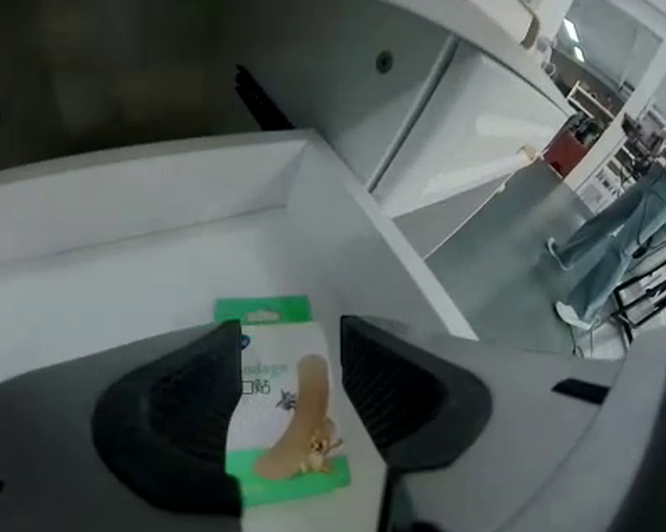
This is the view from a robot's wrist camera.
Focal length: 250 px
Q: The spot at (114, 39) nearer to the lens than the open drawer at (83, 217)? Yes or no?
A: No.
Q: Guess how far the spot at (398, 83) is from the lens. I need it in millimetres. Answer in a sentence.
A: The spot at (398, 83) has a depth from the camera of 128 millimetres.
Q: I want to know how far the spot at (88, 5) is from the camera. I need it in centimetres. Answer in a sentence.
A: From the viewpoint of this photo, the spot at (88, 5) is 12.4 centimetres away.
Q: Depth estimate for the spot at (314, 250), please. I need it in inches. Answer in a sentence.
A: The range from the camera to the spot at (314, 250) is 8.3 inches.
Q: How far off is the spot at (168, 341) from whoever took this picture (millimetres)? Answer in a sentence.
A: The depth of the spot at (168, 341) is 72 millimetres.
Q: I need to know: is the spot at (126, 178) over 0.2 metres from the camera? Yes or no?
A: No.
